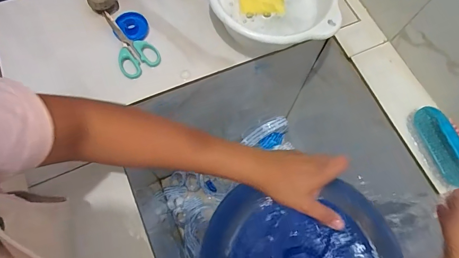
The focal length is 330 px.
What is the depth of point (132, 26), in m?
0.551
